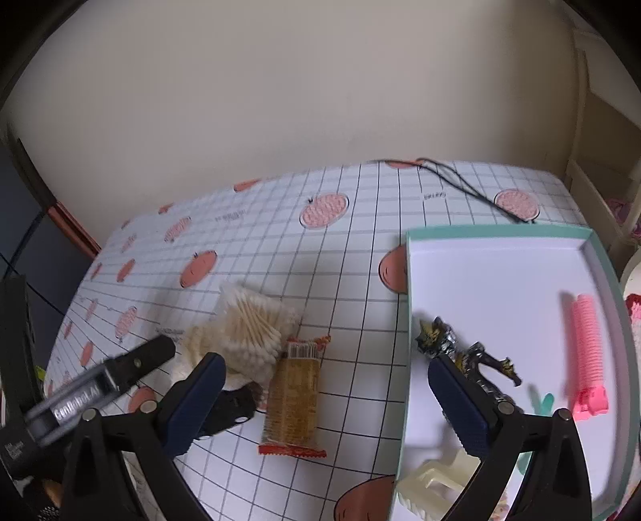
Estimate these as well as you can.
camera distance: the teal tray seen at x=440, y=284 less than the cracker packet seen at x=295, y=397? nope
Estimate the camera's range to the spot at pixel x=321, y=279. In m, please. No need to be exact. 0.25 m from the camera.
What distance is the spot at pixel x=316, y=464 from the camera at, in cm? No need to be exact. Looks like 15 cm.
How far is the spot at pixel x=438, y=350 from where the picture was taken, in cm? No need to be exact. Approximately 15 cm.
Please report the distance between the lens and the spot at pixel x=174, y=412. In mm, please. The camera is 61 mm from the spot at pixel x=174, y=412.
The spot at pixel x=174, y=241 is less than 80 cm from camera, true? yep
